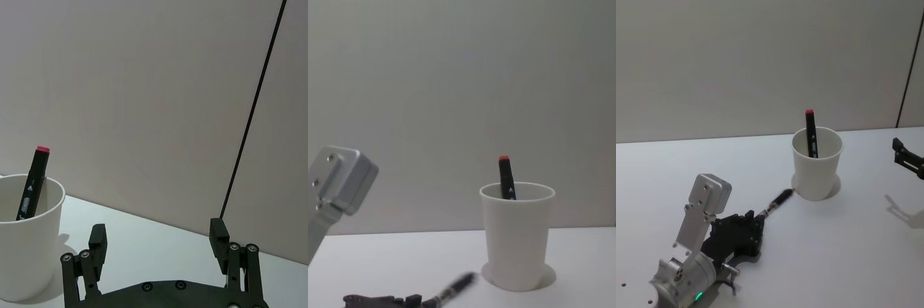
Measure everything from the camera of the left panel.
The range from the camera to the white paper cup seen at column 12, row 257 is 243 millimeters.
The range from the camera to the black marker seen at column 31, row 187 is 276 millimeters.
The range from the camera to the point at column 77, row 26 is 350 millimeters.
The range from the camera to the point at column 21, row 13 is 367 millimeters.
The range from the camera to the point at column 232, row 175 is 364 millimeters.
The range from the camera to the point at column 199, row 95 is 337 millimeters.
